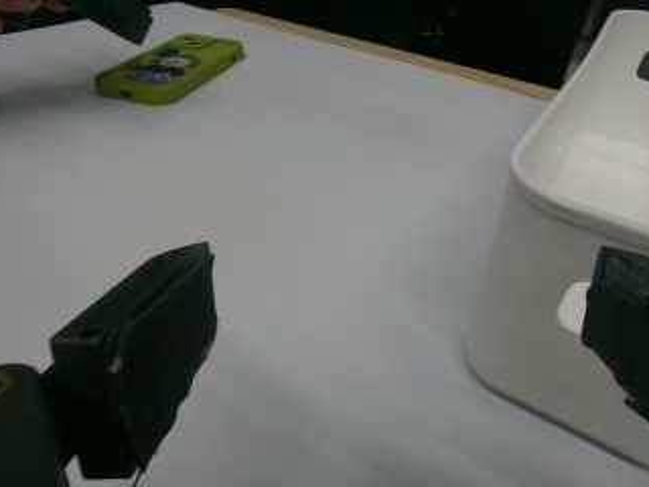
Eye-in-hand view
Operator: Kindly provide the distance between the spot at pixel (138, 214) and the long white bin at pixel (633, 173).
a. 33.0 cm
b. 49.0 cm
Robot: a.
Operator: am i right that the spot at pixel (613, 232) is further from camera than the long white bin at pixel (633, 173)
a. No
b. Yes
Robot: a.
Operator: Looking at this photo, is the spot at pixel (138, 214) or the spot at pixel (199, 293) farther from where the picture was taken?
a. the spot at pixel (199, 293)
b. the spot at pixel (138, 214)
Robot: b.
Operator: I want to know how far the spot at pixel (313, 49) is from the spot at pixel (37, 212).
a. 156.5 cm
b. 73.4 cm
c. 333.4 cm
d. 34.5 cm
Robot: d.
